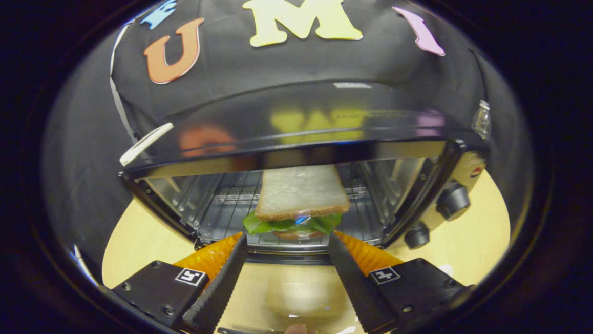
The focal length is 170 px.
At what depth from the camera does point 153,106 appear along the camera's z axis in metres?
0.470

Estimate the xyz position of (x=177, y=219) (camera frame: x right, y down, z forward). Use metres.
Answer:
(-0.154, 0.077, 0.165)

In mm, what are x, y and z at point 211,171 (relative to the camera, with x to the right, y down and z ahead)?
(-56, 3, 99)

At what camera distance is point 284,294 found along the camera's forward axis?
0.496 ft

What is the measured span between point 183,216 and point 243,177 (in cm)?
14.0

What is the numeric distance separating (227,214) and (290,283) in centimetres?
15.0

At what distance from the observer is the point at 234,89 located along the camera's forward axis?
0.460m

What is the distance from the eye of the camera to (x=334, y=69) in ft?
1.358

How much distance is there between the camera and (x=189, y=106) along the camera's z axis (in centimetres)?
48.8

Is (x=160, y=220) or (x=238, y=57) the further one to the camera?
(x=238, y=57)

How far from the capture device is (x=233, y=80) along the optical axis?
0.443 meters

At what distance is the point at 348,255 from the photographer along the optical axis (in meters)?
0.100

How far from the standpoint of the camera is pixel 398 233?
0.142 metres

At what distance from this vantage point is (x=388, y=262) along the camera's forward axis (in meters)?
0.080

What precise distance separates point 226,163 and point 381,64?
0.571 m

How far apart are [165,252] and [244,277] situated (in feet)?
0.656

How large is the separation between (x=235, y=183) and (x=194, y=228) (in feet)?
0.385

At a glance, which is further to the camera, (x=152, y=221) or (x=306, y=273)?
(x=152, y=221)

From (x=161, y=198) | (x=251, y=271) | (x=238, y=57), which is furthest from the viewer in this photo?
(x=238, y=57)

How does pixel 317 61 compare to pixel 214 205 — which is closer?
pixel 214 205

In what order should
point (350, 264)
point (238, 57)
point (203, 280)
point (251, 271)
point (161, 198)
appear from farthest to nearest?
point (238, 57)
point (251, 271)
point (161, 198)
point (350, 264)
point (203, 280)

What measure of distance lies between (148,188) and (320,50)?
55.0 centimetres

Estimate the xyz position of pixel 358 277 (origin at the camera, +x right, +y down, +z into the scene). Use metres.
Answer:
(0.039, 0.074, 0.072)
